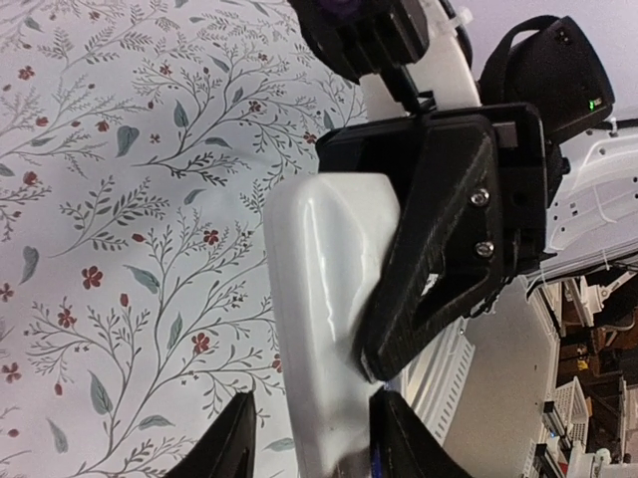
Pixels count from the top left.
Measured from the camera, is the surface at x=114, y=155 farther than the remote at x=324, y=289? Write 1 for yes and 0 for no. 1
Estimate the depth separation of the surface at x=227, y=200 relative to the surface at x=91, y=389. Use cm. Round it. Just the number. 12
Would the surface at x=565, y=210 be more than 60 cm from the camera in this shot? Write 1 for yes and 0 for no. 0
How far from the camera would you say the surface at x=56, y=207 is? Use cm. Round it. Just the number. 20
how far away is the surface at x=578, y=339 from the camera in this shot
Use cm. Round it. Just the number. 193
